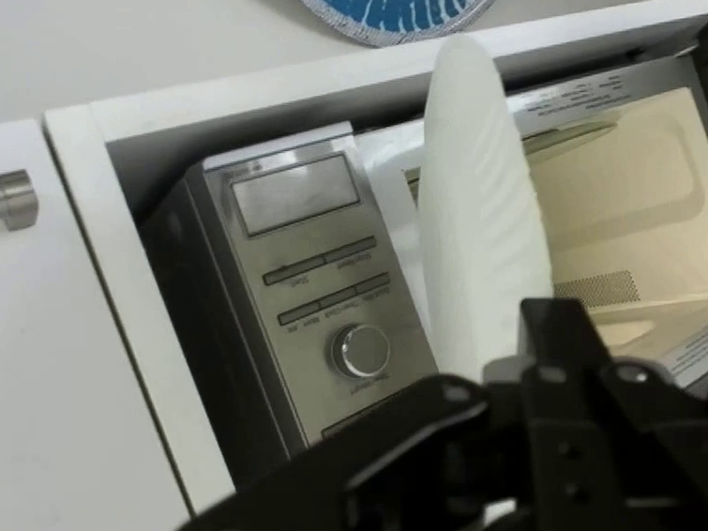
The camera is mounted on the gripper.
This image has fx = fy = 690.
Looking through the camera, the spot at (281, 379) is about 34.3 centimeters away.
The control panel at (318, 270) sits 36.0 centimeters from the camera.
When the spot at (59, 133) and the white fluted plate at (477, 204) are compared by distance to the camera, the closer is the white fluted plate at (477, 204).
